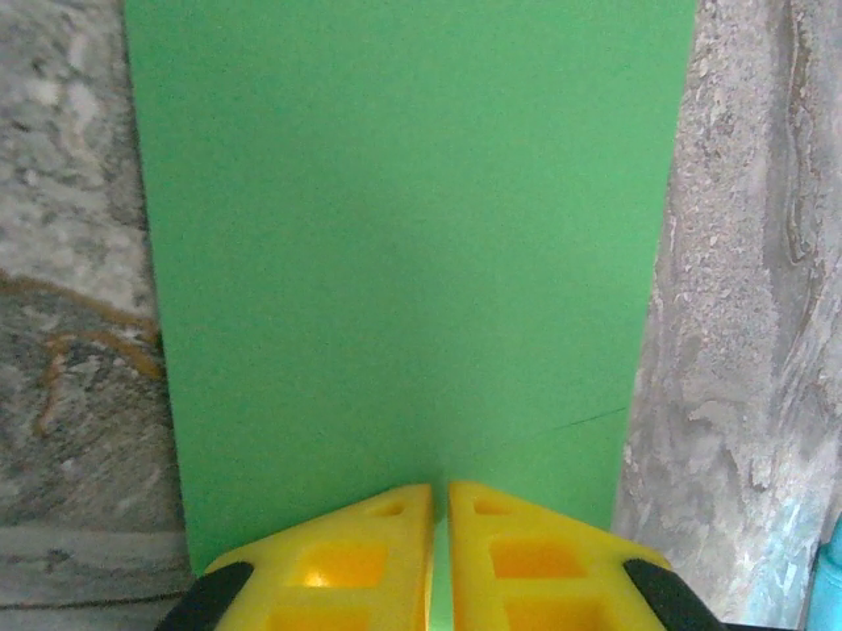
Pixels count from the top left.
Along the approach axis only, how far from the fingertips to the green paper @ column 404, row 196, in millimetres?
approximately 9mm
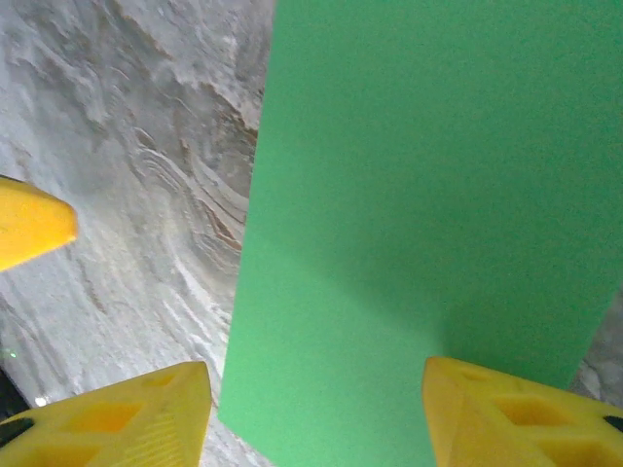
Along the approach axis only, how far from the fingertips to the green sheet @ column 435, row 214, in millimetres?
approximately 21mm
